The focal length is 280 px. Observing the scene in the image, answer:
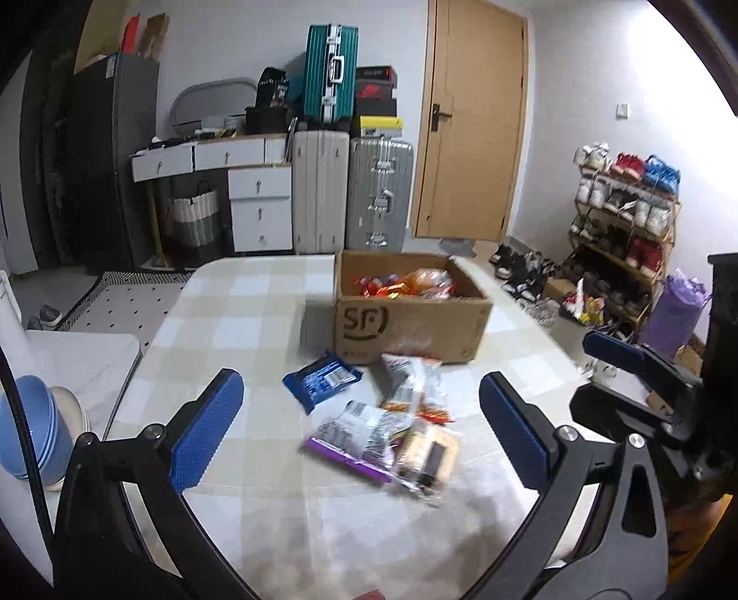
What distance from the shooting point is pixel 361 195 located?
1592mm

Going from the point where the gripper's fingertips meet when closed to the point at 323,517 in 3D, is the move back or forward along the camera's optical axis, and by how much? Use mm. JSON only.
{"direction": "forward", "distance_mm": 84}

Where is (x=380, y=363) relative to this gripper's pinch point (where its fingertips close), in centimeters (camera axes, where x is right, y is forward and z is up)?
(2.7, 28.6, -7.7)

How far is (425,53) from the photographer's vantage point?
1.599 metres

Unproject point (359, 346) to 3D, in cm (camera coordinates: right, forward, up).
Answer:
(-0.5, 40.5, -8.3)

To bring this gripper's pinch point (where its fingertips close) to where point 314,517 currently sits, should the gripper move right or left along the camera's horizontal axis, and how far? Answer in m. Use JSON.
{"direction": "left", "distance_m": 0.048}

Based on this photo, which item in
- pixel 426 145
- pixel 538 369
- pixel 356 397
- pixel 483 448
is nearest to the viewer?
pixel 483 448

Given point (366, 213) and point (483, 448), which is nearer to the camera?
point (483, 448)

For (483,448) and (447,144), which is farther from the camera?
(447,144)

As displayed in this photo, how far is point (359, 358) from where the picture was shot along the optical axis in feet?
1.366

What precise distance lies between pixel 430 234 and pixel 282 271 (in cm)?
197.7

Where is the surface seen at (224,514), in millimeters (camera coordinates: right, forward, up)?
(-143, 196, -233)

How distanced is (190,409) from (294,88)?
1811mm

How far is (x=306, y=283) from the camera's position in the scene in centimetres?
61.6

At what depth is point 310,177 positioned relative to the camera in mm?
1504

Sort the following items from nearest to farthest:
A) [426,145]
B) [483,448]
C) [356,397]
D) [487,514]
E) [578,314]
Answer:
1. [487,514]
2. [483,448]
3. [356,397]
4. [578,314]
5. [426,145]

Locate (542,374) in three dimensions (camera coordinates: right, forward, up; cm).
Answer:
(30.8, 39.7, -14.5)

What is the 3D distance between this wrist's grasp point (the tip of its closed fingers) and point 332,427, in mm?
203

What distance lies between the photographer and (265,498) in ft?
0.736

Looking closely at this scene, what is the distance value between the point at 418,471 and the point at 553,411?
0.240 meters

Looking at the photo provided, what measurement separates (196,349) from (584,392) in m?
0.499

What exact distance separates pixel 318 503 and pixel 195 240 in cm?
179.8

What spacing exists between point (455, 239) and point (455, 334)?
2179 millimetres

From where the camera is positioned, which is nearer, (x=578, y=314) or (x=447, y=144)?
(x=578, y=314)

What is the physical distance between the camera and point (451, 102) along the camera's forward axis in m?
1.839

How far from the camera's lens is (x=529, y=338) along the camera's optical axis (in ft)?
1.583

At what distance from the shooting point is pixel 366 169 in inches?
59.61
